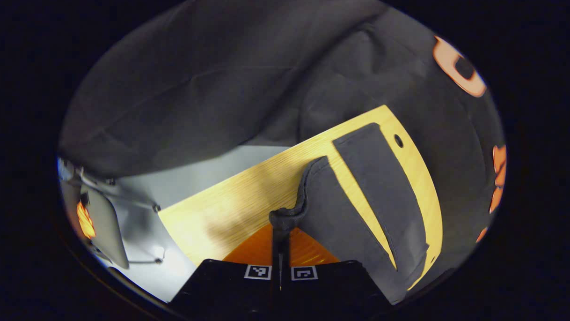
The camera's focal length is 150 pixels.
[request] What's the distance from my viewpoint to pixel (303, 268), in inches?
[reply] roughly 2.5 in
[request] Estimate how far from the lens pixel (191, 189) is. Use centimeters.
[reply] roughly 86.9 cm
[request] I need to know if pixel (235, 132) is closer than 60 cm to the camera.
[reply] no
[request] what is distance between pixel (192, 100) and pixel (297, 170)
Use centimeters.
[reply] roughly 48.4 cm
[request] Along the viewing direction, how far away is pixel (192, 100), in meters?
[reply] roughly 0.431 m
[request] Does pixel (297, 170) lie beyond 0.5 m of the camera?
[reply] no
